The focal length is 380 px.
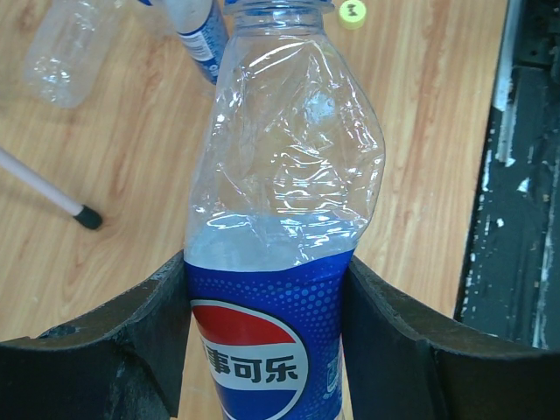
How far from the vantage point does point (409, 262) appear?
0.362 m

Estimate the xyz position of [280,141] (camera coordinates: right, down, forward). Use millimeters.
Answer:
(0, -20, 109)

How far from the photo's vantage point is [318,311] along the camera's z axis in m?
0.122

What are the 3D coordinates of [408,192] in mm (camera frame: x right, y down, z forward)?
(126, -18, 376)

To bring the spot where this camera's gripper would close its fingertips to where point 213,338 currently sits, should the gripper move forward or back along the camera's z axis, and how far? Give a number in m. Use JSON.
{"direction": "back", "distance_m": 0.020}

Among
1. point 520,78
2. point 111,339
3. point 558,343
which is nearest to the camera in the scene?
point 111,339

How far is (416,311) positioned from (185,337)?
2.80 inches

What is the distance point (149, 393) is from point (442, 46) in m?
0.438

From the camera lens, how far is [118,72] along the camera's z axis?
0.436 meters

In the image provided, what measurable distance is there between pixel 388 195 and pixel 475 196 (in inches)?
3.25

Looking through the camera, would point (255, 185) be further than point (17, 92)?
No

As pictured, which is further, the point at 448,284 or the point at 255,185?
the point at 448,284

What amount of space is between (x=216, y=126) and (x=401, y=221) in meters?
0.297

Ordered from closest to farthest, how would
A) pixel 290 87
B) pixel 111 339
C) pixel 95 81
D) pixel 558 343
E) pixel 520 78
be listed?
pixel 111 339, pixel 290 87, pixel 558 343, pixel 520 78, pixel 95 81

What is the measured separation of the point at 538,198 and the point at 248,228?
35.9cm

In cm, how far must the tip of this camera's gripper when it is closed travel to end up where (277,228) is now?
4.0

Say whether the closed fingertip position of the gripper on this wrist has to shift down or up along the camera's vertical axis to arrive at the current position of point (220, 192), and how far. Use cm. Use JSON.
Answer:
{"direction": "up", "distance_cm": 2.4}

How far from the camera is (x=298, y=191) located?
11.2cm

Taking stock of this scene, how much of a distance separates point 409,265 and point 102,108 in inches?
14.68

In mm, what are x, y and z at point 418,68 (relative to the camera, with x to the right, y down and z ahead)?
(146, -149, 403)

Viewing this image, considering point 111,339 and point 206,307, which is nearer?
point 111,339

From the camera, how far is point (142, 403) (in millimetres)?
77

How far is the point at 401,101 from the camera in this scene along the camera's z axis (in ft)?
1.302

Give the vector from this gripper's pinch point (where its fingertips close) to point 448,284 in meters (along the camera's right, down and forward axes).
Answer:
(0.162, 0.051, 0.206)

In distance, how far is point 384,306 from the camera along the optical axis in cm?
9.2

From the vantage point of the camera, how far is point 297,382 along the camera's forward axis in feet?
0.422

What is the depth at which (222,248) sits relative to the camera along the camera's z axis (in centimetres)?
11.3
